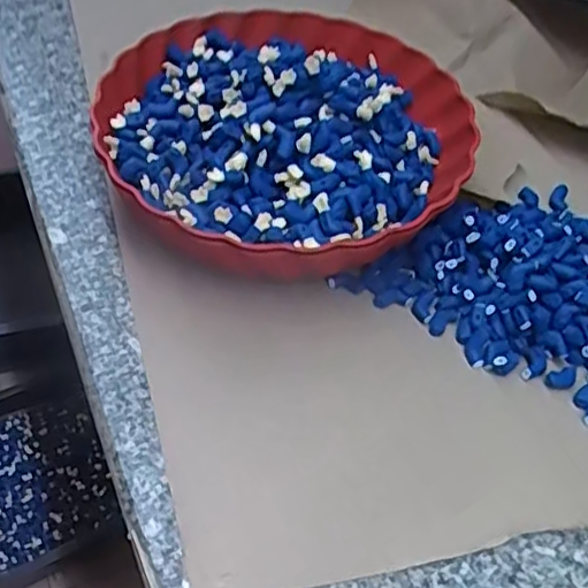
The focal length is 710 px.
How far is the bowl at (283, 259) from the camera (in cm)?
47.8
